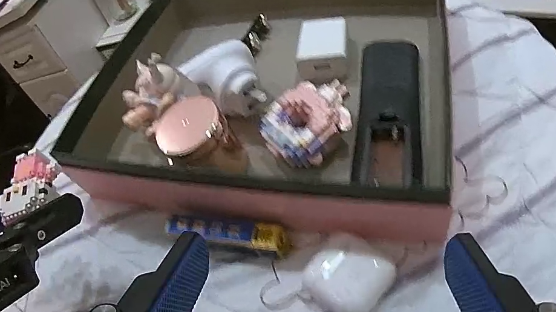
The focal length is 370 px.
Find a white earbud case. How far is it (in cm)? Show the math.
Position in the image: (347, 284)
Opposite edges: (315, 252), (380, 301)
Apparent span = √((380 - 315)² + (301 - 252)²) = 81 px
Actual span ≈ 4.3 cm
Depth = focal length · actual span / apparent span = 370 · 4.3 / 81 = 19.6 cm
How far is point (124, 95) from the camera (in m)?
0.26
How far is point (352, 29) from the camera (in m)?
0.33
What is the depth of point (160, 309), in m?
0.08
